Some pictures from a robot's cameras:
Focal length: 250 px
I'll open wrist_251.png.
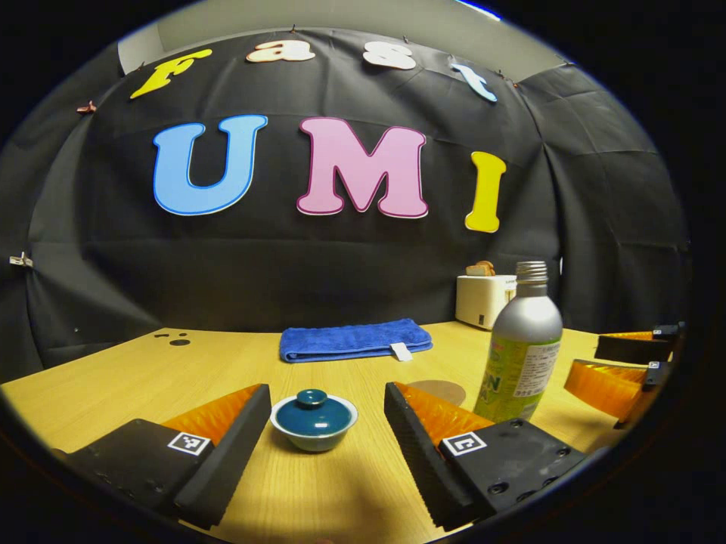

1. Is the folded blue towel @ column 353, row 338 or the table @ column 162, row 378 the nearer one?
table
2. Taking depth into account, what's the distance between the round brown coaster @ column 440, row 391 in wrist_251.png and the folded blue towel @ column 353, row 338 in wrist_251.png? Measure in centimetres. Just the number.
28.4
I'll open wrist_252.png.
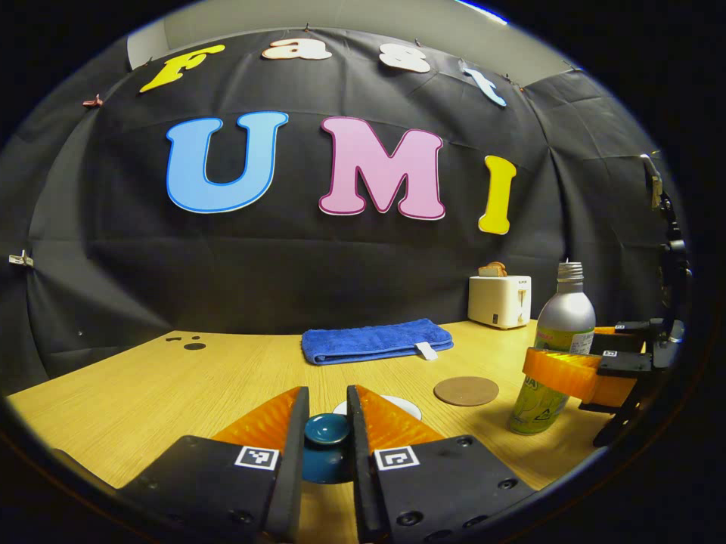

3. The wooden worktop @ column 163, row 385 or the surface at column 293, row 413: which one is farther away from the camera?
wooden worktop @ column 163, row 385
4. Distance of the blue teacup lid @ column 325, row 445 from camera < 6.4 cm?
No.
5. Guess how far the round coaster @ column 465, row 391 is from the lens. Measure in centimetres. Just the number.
28.9
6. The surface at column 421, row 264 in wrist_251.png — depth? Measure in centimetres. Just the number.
73.9
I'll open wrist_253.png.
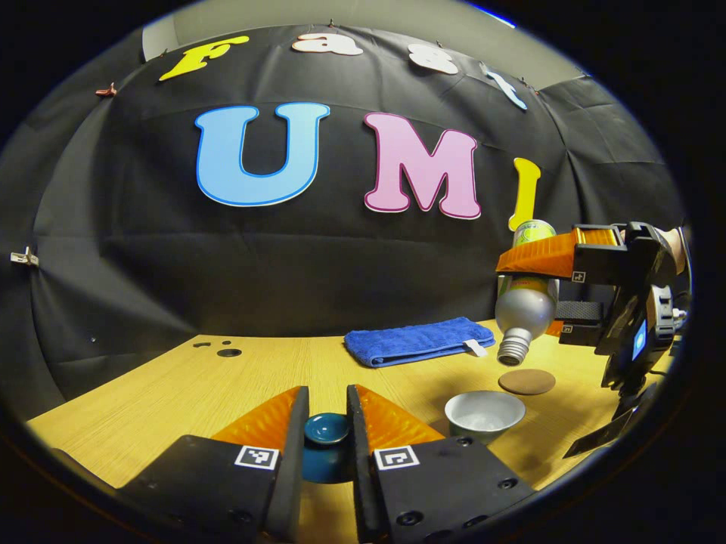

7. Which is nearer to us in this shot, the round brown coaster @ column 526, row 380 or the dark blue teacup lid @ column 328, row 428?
dark blue teacup lid
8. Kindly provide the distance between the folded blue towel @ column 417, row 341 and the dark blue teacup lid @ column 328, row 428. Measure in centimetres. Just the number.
45.2
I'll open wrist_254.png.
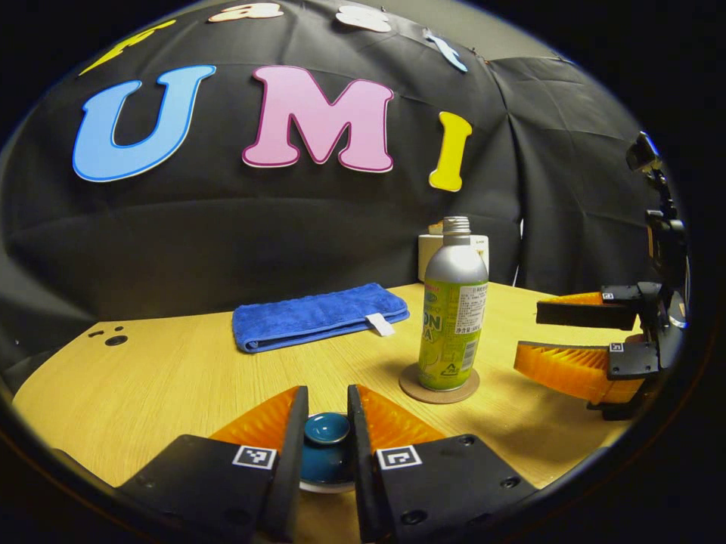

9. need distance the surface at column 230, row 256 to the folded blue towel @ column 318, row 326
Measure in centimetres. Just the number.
26.6
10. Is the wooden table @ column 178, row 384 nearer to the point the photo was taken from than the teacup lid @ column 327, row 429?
No.
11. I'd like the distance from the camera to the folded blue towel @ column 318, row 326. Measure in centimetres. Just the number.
40.8
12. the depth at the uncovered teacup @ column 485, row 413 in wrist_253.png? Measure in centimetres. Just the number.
18.0
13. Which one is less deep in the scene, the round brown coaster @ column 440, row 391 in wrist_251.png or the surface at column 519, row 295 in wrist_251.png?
surface at column 519, row 295 in wrist_251.png
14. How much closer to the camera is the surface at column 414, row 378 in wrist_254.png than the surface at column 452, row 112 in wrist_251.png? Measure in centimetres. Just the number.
38.4
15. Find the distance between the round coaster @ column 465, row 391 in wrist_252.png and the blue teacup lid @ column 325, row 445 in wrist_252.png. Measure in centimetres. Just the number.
27.8
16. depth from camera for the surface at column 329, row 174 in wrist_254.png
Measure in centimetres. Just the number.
52.9
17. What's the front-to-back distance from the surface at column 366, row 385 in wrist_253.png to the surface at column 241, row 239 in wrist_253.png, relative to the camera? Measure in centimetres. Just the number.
17.0
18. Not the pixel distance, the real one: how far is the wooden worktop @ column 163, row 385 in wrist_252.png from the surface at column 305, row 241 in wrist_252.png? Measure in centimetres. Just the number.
48.7
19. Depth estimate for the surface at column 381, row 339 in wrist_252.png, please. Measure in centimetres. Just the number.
54.5
